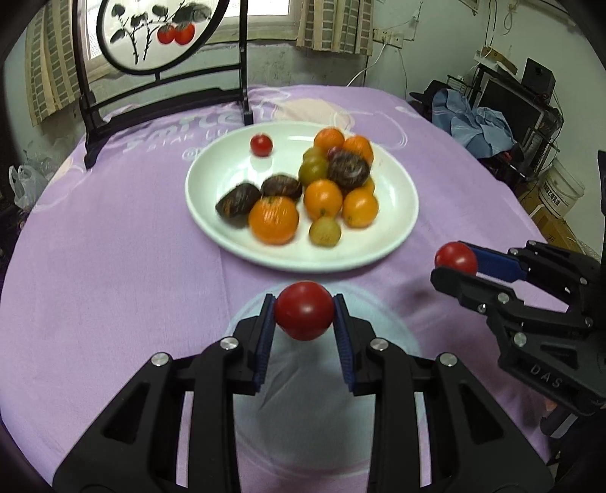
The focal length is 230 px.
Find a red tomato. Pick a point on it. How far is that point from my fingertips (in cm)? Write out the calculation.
Where the fingertips would meet: pixel (302, 301), depth ≈ 13.1 cm
Red tomato: pixel (303, 308), depth ≈ 10.4 cm
Forward = object depth - fingertip depth = 10.4 - 13.1 = -2.7 cm
Right of the fingertips ≈ 0.1 cm
Down from the fingertips ≈ -0.4 cm
Straight-line distance = √(forward² + right² + down²) = √((-2.7)² + 0.1² + (-0.4)²) = 2.7 cm
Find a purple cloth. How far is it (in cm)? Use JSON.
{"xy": [114, 278], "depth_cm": 17.0}
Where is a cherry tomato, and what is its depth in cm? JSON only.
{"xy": [261, 146], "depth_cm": 28.2}
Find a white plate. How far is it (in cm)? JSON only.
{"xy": [226, 163], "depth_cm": 26.9}
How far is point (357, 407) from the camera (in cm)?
13.1
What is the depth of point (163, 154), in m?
0.294
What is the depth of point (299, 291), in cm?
11.0
